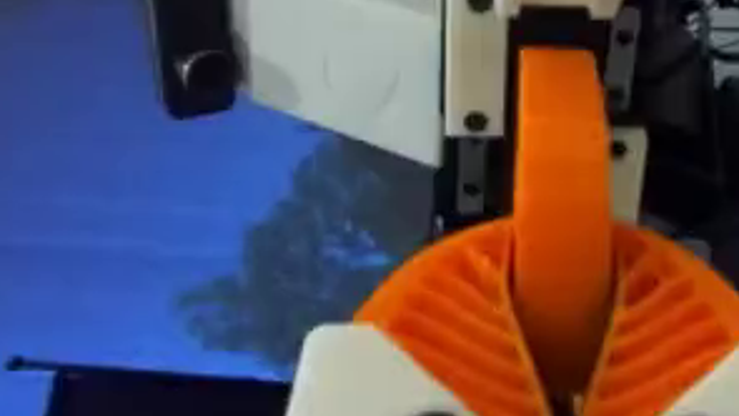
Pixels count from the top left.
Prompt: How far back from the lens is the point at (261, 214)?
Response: About 2.60 m

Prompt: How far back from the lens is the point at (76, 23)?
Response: About 2.94 m

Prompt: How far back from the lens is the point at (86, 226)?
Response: About 2.63 m

